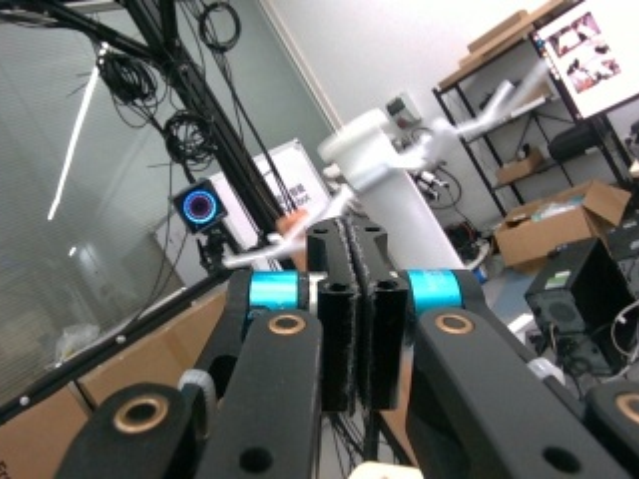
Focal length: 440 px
Q1. which one closer to camera, the stand at pixel (374, 150) or pixel (168, 306)?
A1. stand at pixel (374, 150)

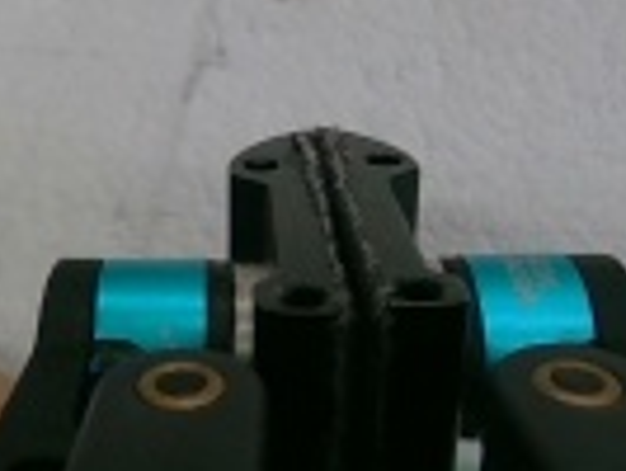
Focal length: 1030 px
Q2. which one closer to camera, pixel (237, 219) or pixel (101, 237)?
A2. pixel (237, 219)

